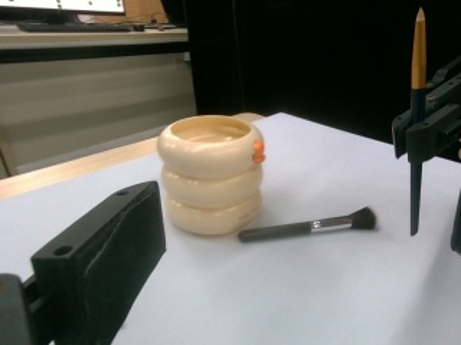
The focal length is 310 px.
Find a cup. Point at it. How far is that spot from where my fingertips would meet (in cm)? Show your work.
Where the fingertips would meet: pixel (301, 193), depth ~ 11.4 cm
Cup: pixel (211, 145), depth ~ 27.2 cm
Forward = object depth - fingertip depth = 27.2 - 11.4 = 15.8 cm
Right of the fingertips ~ -6.5 cm
Down from the fingertips ~ -3.1 cm
Straight-line distance = sqrt(forward**2 + right**2 + down**2) = sqrt(15.8**2 + (-6.5)**2 + (-3.1)**2) = 17.4 cm
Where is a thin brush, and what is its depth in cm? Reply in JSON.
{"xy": [360, 220], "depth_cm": 33.3}
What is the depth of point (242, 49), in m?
1.452
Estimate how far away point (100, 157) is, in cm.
50.3
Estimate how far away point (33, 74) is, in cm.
122.3
